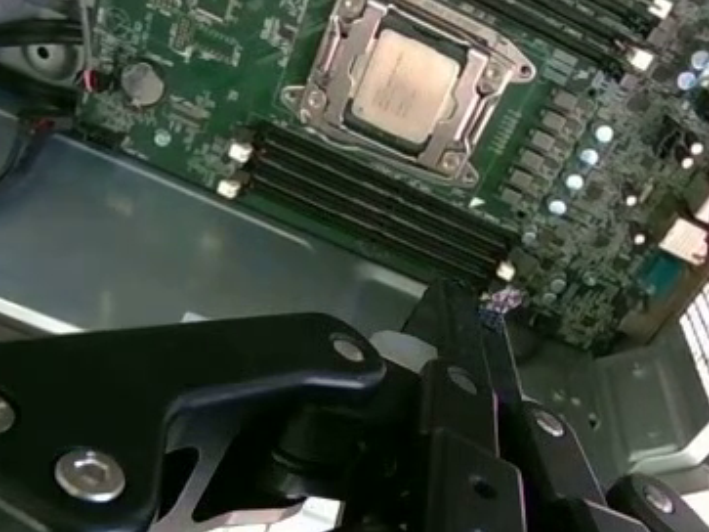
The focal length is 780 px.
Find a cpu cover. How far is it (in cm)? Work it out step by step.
Location: (334, 57)
Opposite edges: (368, 153), (438, 2)
Size in pixels = √((438 - 368)² + (153 - 2)²) = 166 px
Real size ≈ 7.4 cm
Depth = focal length · real size / size in pixels = 780 · 7.4 / 166 = 34.8 cm
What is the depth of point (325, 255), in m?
0.404
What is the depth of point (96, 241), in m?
0.333
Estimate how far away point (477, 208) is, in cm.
39.1
